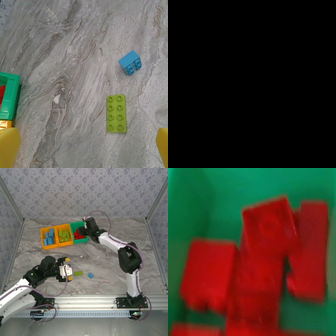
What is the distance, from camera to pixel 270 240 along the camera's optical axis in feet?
0.696

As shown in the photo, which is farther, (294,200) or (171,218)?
(294,200)

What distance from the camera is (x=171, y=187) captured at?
20.4 centimetres

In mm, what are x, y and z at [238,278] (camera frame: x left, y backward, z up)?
(9, -223, -17)

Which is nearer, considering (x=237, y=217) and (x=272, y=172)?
(x=272, y=172)

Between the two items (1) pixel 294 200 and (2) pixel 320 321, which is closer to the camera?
(2) pixel 320 321

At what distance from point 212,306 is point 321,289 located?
70 mm

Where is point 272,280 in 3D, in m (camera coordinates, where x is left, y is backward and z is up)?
(-0.014, -0.221, -0.018)

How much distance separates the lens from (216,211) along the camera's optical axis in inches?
10.67

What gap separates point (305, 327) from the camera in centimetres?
22.9

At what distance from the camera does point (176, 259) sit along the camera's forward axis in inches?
8.49

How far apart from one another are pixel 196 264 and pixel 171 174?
0.203ft

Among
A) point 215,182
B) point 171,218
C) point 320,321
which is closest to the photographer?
point 171,218

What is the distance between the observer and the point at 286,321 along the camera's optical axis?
0.761ft

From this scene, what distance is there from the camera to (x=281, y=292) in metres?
0.222

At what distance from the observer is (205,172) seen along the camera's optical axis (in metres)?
0.245

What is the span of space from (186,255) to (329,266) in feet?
0.316

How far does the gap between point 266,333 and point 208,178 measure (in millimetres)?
127

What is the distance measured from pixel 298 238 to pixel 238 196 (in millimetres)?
77

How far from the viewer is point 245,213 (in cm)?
21.6

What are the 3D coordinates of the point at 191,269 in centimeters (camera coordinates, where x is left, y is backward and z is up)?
(4.0, -22.5, -1.1)

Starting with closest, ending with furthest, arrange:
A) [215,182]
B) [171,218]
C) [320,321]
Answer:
[171,218] → [320,321] → [215,182]

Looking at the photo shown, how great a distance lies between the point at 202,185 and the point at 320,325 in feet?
0.428
